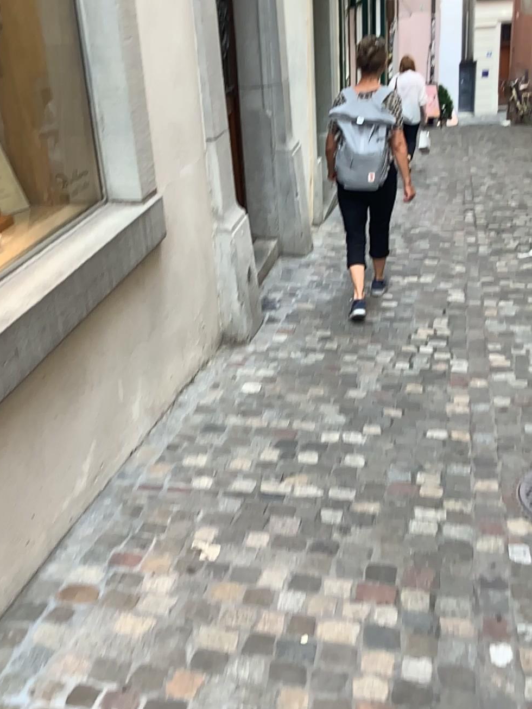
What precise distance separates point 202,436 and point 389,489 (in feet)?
2.63

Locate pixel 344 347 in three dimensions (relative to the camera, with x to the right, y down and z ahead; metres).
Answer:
(0.40, -0.04, 4.34)

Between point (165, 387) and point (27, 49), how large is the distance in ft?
4.87

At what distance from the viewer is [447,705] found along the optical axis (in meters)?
2.04

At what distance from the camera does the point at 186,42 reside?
12.9 ft

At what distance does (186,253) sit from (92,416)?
125cm

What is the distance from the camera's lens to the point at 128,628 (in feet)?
7.47

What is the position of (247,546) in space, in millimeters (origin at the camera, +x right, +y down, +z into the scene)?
(-57, 588, 2656)

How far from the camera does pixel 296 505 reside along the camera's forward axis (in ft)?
9.47

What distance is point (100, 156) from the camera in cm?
336

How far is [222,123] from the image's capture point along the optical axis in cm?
477

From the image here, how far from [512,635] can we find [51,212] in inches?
85.5

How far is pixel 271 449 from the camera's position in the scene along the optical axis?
3.29 meters

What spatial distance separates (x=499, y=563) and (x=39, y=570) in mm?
1346

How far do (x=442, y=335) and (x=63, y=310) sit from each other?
7.85 ft

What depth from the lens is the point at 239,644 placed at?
2.23m

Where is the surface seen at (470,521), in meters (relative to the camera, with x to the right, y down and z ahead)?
(0.66, 0.54, 2.79)

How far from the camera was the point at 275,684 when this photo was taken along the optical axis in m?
2.09
